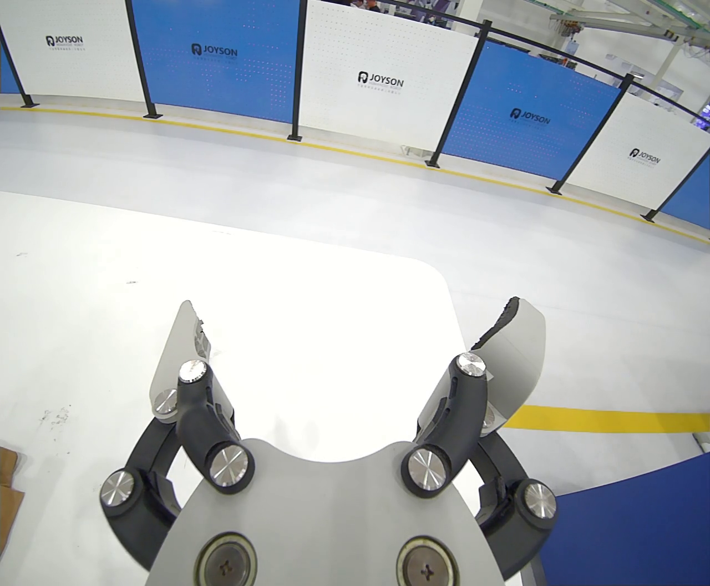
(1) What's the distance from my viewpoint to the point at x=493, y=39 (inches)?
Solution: 75.3
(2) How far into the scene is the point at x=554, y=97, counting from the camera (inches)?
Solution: 80.3
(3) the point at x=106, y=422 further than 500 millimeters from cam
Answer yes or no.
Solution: no
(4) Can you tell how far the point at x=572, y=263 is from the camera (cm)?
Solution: 176.4
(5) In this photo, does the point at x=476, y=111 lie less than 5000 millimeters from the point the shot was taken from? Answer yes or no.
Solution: yes
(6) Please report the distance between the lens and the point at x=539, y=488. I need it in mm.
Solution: 68
